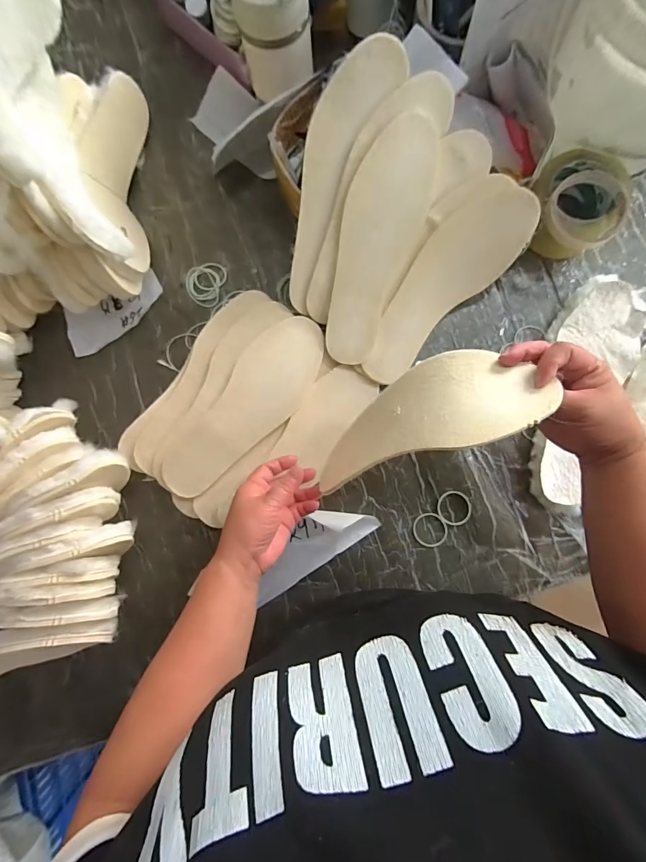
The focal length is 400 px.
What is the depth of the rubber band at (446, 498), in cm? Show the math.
Edges: (453, 489), (453, 527)
Actual size ≈ 4.8 cm
Apparent size = 527 - 489 = 38 px
Depth = focal length * actual size / apparent size = 400 * 4.8 / 38 = 50.5 cm
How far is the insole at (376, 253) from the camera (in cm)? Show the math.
Edges: (414, 111), (342, 364)
Actual size ≈ 31.1 cm
Apparent size = sqrt((414 - 342)^2 + (364 - 111)^2) = 263 px
Depth = focal length * actual size / apparent size = 400 * 31.1 / 263 = 47.3 cm
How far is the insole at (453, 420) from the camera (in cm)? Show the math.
Edges: (326, 461), (562, 387)
Actual size ≈ 24.2 cm
Apparent size = sqrt((562 - 326)^2 + (461 - 387)^2) = 247 px
Depth = focal length * actual size / apparent size = 400 * 24.2 / 247 = 39.2 cm
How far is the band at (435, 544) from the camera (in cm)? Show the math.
Edges: (412, 530), (448, 530)
Actual size ≈ 4.6 cm
Apparent size = 448 - 412 = 36 px
Depth = focal length * actual size / apparent size = 400 * 4.6 / 36 = 51.1 cm
